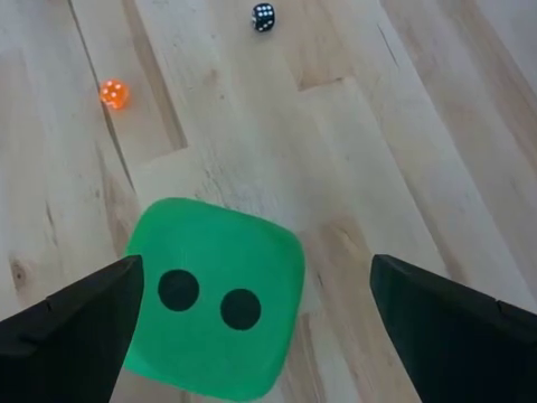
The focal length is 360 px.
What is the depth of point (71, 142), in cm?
24.2
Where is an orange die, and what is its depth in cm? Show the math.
Pixel: (113, 90)
Edges: (101, 87), (127, 100)
Size in pixels = sqrt((127 - 101)^2 + (100 - 87)^2) = 29 px
Physical size: about 1.8 cm
Distance = focal length * physical size / size in pixels = 360 * 1.8 / 29 = 22.3 cm
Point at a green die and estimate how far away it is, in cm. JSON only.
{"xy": [222, 256], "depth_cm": 15.3}
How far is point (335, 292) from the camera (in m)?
0.230
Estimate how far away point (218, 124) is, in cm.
25.0
